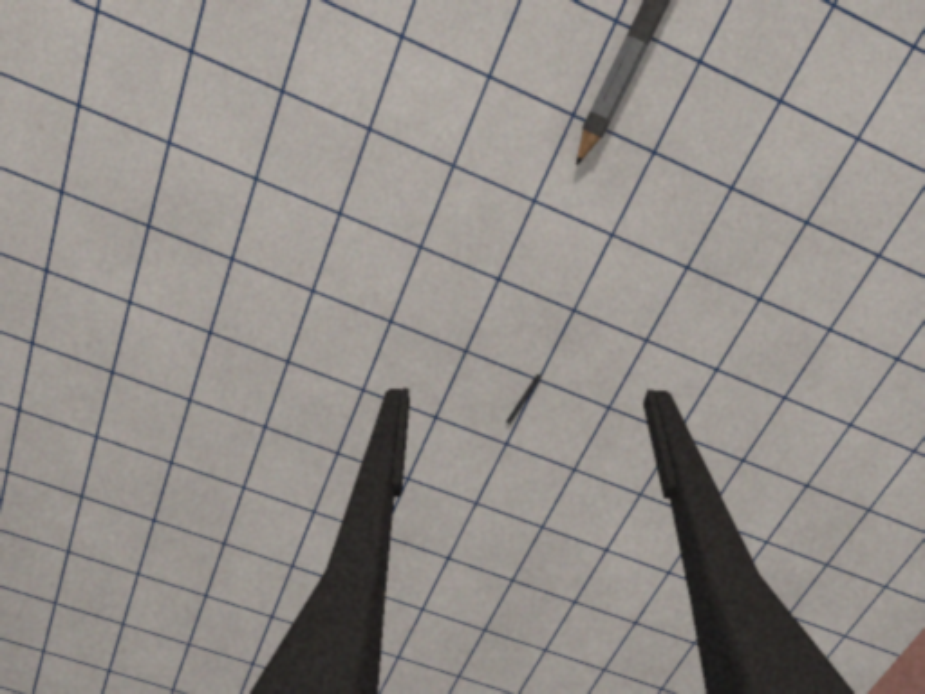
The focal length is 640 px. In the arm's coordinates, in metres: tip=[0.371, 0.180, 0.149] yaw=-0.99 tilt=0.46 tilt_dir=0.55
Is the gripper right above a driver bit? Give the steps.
Driver bit: pixel (523, 398)
Going straight down, the gripper lands at: (489, 219)
Error right in the image ≈ 0.019 m
Error up in the image ≈ -0.093 m
Image right, in the arm's axes = (cos(yaw), sin(yaw)) = (cos(-0.99), sin(-0.99)) = (0.549, -0.836)
Image up, in the arm's axes = (-sin(yaw), cos(yaw)) = (0.836, 0.549)
Move = error right * image right + error up * image up = 0.019 * (0.549, -0.836) + (-0.093) * (0.836, 0.549) = (-0.067, -0.067) m
Goal = tip + move = (0.371, 0.180) + (-0.067, -0.067) = (0.304, 0.113) m
Distance to move = sqrt((-0.067)^2 + (-0.067)^2) = 0.095 m
Lined up (within 0.02 m)? 0.095 >= 0.02, so no
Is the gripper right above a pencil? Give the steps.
Pencil: pixel (620, 75)
Going straight down, the gripper lands at: (489, 219)
Error right in the image ≈ 0.055 m
Error up in the image ≈ 0.063 m
Image right, in the arm's axes = (cos(yaw), sin(yaw)) = (cos(-0.99), sin(-0.99)) = (0.549, -0.836)
Image up, in the arm's axes = (-sin(yaw), cos(yaw)) = (0.836, 0.549)
Move = error right * image right + error up * image up = 0.055 * (0.549, -0.836) + 0.063 * (0.836, 0.549) = (0.083, -0.011) m
Goal = tip + move = (0.371, 0.180) + (0.083, -0.011) = (0.454, 0.169) m
Distance to move = sqrt(0.083^2 + (-0.011)^2) = 0.084 m
Lined up (within 0.02 m)? 0.084 >= 0.02, so no
